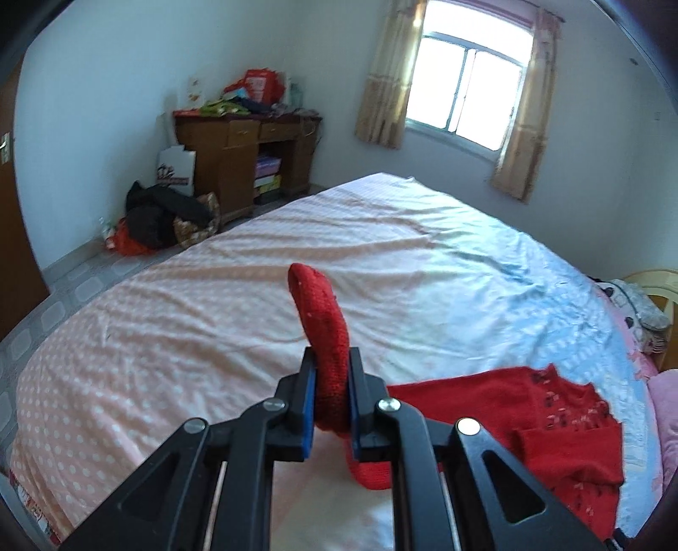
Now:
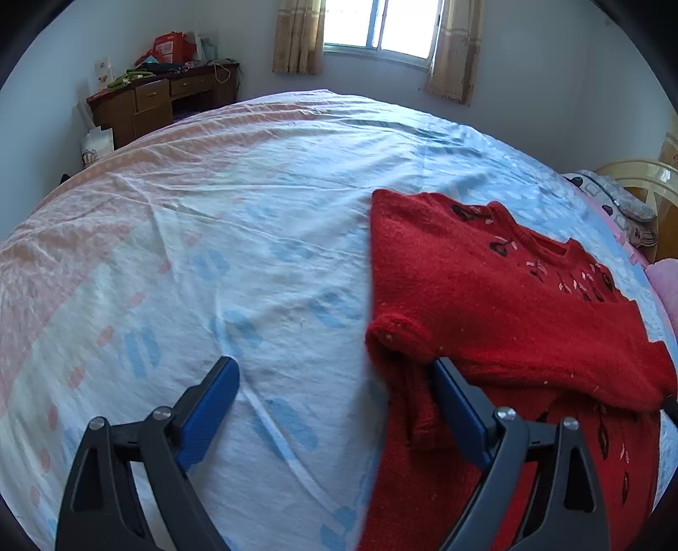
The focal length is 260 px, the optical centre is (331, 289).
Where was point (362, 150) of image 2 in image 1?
[478, 306]
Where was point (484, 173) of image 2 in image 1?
[546, 323]
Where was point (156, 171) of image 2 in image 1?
[347, 305]
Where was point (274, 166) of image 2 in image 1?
[437, 326]
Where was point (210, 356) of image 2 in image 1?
hidden
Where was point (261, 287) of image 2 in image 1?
hidden
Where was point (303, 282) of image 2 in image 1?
hidden
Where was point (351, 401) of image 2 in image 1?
hidden
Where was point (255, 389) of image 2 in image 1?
hidden
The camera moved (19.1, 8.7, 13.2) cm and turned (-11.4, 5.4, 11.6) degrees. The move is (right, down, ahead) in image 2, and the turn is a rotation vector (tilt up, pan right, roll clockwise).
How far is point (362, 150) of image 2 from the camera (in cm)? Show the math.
Same point in image 1: (478, 306)
Lens distortion: too large to triangulate
Depth ≈ 32.7 cm
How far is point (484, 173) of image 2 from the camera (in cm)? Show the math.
Same point in image 1: (546, 323)
Lens distortion: too large to triangulate
Depth ≈ 36.1 cm
